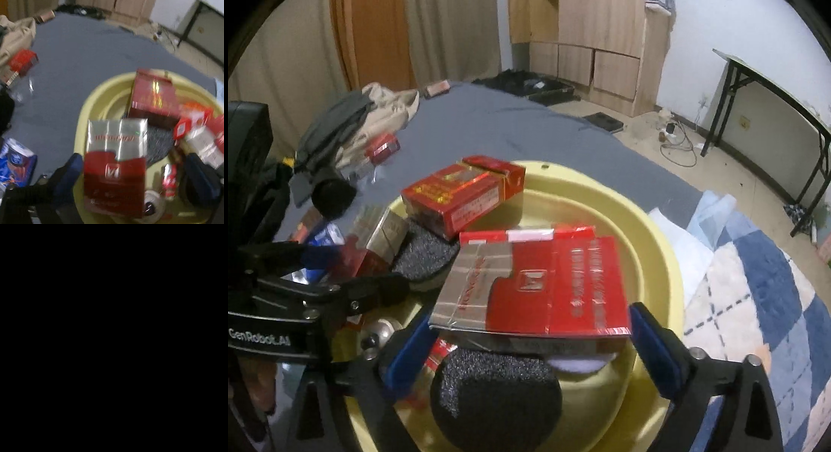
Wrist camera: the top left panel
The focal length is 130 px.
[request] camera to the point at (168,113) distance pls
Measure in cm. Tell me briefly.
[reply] About 12.6 cm.
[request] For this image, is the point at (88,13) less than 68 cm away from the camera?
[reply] No
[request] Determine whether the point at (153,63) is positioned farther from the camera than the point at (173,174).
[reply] Yes
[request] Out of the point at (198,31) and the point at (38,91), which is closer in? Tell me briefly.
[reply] The point at (38,91), by the look of it.
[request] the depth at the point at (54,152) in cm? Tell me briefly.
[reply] Approximately 16.1 cm.
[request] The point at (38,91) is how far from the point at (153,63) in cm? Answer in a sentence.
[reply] It's about 23.8 cm.
